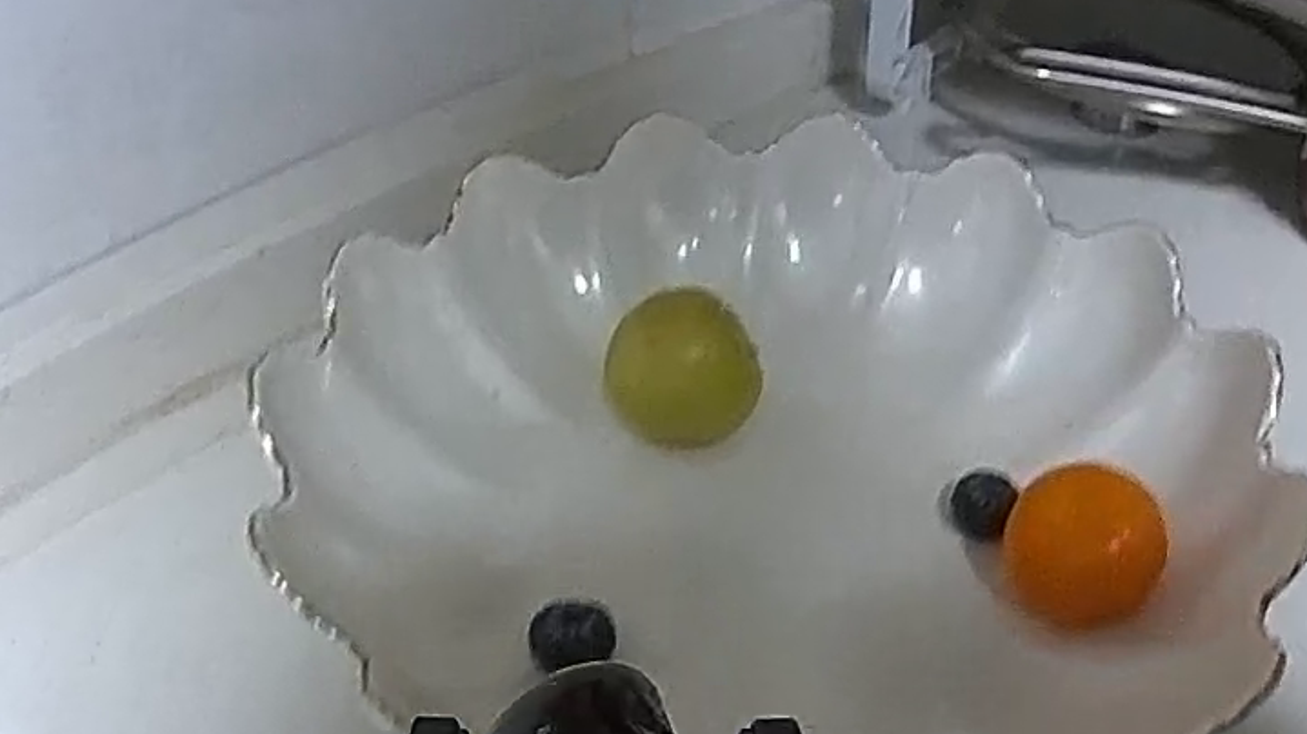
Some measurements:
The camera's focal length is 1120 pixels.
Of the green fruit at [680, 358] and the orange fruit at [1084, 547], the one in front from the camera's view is the orange fruit.
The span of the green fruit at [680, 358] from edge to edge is 48 millimeters.
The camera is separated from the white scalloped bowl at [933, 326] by 370 millimeters.
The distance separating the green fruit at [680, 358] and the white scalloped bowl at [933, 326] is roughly 102 millimeters.
